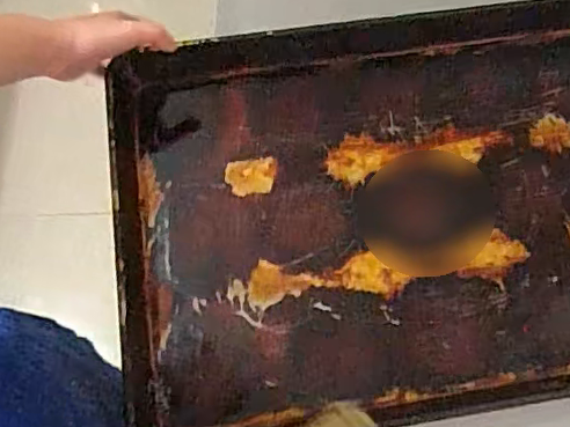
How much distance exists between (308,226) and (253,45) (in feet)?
0.662

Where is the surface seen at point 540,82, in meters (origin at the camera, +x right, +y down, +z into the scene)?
(0.283, -0.144, 0.696)

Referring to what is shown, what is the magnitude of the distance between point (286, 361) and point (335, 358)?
4.6 cm

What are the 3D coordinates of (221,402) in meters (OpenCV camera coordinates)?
(-0.057, 0.173, 0.608)

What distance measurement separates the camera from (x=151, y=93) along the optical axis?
2.269ft

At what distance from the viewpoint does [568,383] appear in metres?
0.596

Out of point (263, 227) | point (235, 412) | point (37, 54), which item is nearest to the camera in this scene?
point (37, 54)

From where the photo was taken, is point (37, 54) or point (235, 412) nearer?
point (37, 54)

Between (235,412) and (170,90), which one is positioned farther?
(170,90)

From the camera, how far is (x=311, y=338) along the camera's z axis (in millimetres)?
623

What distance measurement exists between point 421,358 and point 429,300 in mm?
56

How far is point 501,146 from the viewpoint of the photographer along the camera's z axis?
2.234ft

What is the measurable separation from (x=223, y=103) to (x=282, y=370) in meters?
0.290

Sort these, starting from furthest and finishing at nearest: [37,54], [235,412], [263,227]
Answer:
[263,227], [235,412], [37,54]

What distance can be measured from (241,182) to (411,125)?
0.633 ft

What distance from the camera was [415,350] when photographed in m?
0.618

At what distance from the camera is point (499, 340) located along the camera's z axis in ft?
2.012

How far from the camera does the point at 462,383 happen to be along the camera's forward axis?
0.603 meters

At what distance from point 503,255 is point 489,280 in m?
0.032

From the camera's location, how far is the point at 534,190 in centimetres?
65.8

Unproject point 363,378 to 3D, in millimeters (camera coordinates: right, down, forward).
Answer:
(75, 155, 615)

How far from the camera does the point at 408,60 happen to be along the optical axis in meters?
0.705
